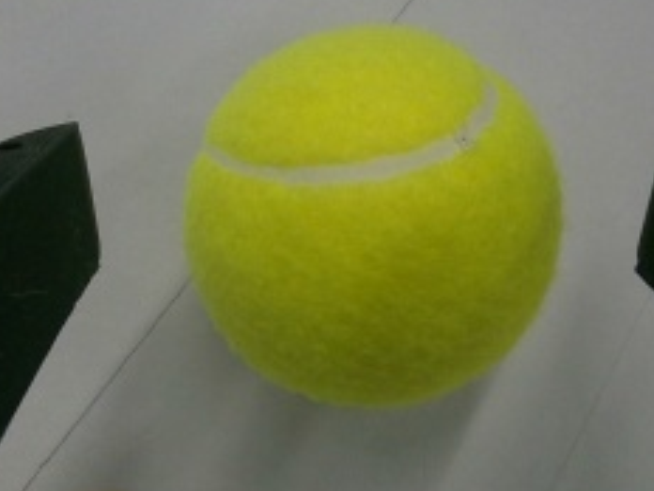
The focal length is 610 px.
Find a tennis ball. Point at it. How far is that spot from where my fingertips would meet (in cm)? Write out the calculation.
Where the fingertips would meet: at (356, 179), depth ~ 10.8 cm
Tennis ball: at (373, 215), depth ~ 8.1 cm
Ahead = object depth - fingertip depth = 8.1 - 10.8 = -2.7 cm
Right of the fingertips ~ 0.1 cm
Down from the fingertips ~ 0.6 cm
Total distance = sqrt(ahead**2 + right**2 + down**2) = sqrt((-2.7)**2 + 0.1**2 + 0.6**2) = 2.8 cm
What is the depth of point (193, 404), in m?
0.131
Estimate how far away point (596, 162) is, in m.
0.159
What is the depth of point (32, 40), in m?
0.151
